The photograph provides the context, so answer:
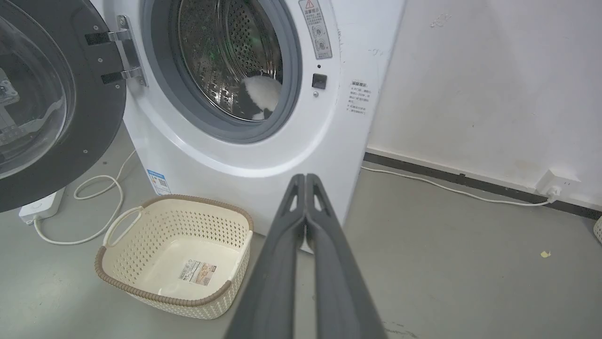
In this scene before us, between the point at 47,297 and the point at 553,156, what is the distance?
155.8 centimetres

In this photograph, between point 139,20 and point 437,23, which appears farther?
point 437,23

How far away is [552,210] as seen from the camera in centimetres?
83.0

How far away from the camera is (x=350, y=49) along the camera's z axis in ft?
1.013

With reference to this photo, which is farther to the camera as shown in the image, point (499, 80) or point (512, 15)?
point (499, 80)

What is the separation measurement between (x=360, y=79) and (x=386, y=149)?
68.5 cm

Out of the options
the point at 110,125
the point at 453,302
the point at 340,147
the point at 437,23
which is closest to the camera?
the point at 340,147

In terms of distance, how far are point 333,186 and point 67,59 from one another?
1.746 feet

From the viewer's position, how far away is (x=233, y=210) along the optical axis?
1.903ft

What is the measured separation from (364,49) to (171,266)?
66.5 cm

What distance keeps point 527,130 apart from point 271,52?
880 millimetres

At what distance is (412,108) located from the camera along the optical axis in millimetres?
822

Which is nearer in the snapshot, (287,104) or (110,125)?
(287,104)

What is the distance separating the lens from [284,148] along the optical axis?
18.50 inches

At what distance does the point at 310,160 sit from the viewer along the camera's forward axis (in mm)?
440

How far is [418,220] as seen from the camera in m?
0.776

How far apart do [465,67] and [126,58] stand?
911 millimetres

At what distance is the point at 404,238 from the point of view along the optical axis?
28.20 inches

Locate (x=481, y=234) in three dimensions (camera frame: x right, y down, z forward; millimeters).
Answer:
(602, 218, 737)

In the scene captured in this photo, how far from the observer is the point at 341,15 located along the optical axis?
29.2cm

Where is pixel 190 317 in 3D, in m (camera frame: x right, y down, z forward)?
(-0.248, 0.342, 0.519)

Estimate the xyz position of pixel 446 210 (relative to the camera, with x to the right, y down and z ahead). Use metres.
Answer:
(0.530, 0.152, 0.816)

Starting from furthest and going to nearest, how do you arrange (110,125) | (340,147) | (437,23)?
(437,23) → (110,125) → (340,147)
